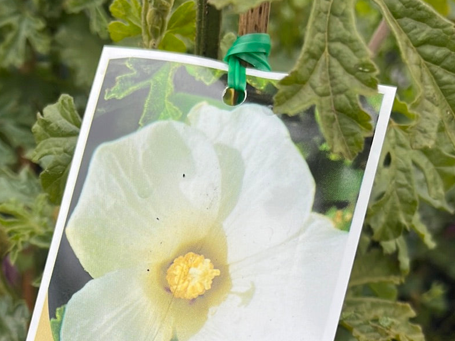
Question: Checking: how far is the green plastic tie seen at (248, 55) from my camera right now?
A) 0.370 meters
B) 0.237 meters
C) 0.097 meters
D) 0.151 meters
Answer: B) 0.237 meters

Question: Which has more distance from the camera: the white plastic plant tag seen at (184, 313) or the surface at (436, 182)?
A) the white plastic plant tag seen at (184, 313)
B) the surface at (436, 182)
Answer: B) the surface at (436, 182)

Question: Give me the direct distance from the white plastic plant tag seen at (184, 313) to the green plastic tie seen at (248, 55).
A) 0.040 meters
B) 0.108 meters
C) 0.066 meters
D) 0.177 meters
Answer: C) 0.066 meters

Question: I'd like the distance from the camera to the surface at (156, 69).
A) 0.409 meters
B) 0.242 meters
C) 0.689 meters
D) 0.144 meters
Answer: B) 0.242 meters

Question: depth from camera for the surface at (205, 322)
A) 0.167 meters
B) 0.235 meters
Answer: B) 0.235 meters

